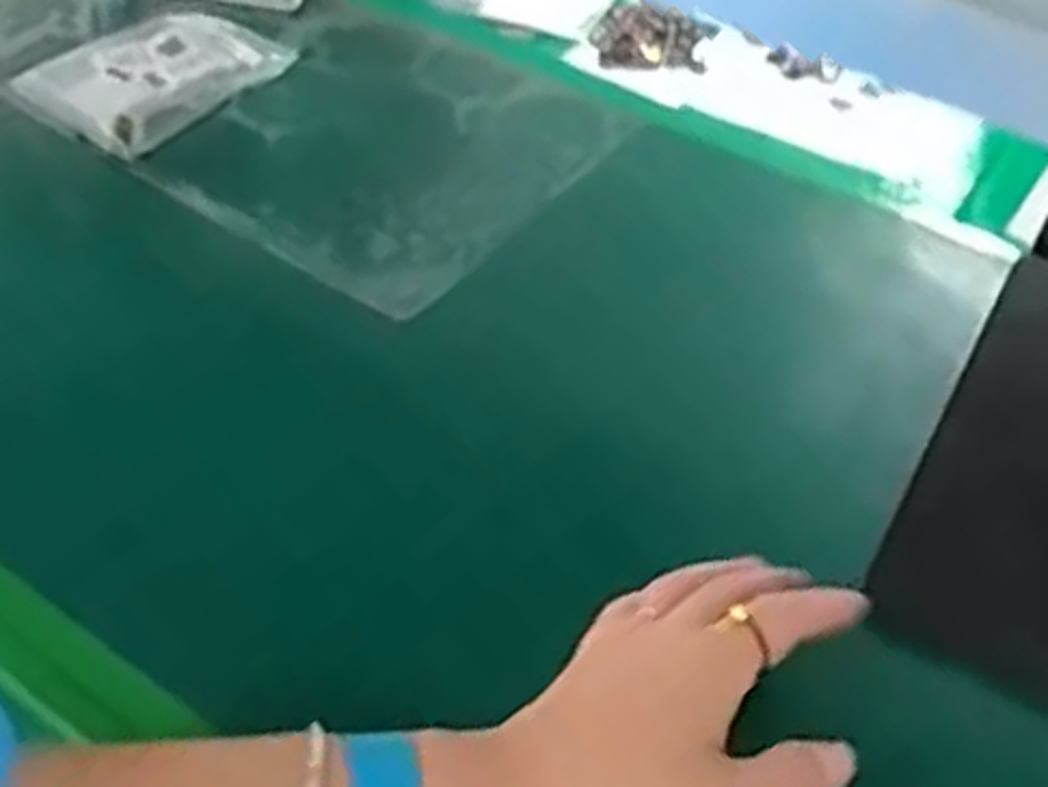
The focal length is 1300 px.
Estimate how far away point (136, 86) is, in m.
0.751
